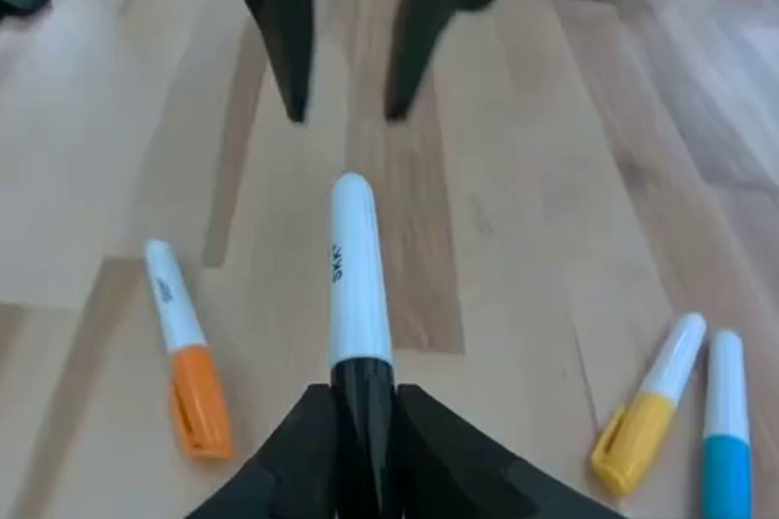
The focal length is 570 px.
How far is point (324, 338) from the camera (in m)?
0.201
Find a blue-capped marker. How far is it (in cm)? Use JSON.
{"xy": [725, 433], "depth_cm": 18.2}
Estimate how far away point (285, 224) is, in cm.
23.2
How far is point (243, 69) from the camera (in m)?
0.296
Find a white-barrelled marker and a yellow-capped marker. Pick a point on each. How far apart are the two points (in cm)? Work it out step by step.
White-barrelled marker: pixel (352, 322), depth: about 11.0 cm
Yellow-capped marker: pixel (646, 407), depth: about 18.5 cm
Difference across the image: about 10.5 cm
Depth difference = 18.5 - 11.0 = 7.5 cm
Total distance = sqrt(difference across the image^2 + depth difference^2) = sqrt(10.5^2 + 7.5^2) = 12.9 cm
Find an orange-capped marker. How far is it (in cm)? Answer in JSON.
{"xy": [189, 379], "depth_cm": 17.4}
